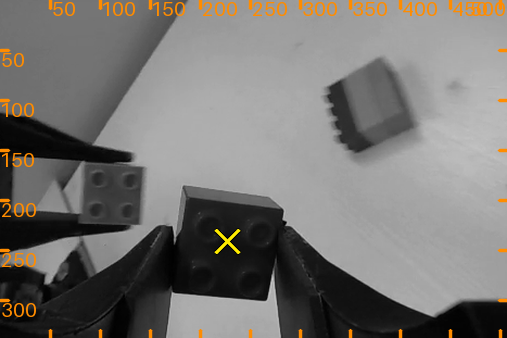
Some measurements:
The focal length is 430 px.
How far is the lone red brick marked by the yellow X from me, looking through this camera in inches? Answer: 5.3 in
